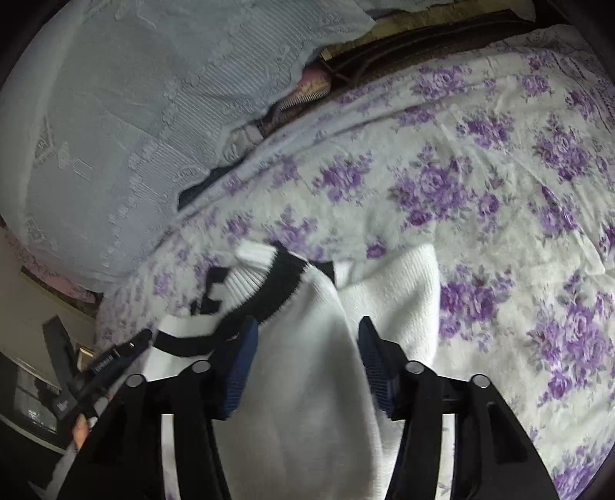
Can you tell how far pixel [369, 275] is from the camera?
6.5 inches
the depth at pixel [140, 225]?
22.1 inches
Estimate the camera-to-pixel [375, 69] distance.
10.9 inches
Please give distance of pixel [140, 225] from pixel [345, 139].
25.1 inches
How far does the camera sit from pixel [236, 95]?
12.7 inches
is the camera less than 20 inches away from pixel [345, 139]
yes
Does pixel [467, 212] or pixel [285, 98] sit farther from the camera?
pixel [285, 98]
